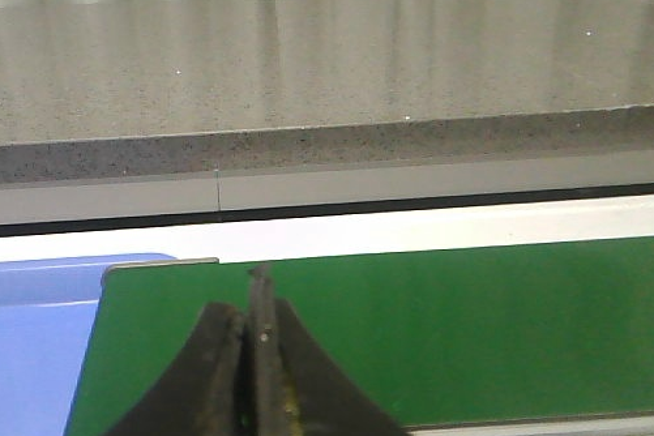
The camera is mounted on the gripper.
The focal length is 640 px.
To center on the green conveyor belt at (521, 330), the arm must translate right.
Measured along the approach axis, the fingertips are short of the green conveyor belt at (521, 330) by 22 cm.
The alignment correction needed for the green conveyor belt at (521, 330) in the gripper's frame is 16 cm right and 13 cm down.
